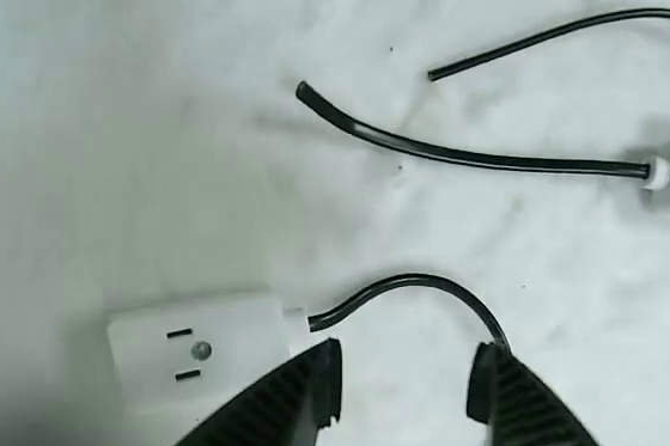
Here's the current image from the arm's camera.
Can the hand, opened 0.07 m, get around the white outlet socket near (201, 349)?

yep

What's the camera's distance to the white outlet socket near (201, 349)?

About 173 mm.

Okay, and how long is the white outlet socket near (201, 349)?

That's around 54 mm.

